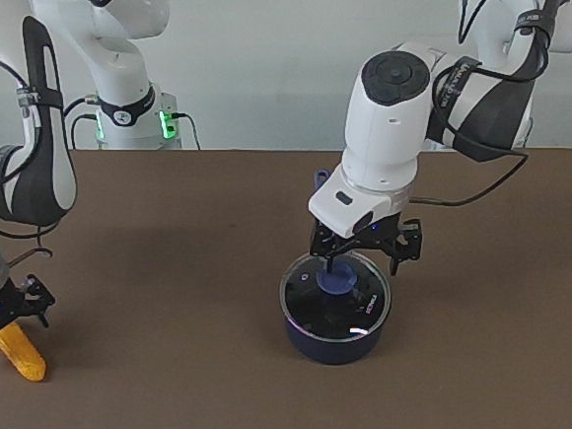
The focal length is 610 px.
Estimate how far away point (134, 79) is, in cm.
124.6
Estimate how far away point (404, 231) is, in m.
0.804
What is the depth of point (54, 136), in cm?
76.4
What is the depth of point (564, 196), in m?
1.170
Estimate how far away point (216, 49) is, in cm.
177.8
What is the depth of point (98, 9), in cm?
109.5
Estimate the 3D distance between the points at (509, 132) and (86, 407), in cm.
70.4
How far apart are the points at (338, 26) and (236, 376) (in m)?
1.181
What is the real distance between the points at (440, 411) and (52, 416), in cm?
58.1
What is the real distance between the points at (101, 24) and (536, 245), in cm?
89.7
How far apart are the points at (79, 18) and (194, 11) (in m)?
0.632
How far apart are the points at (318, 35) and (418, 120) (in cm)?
125.4
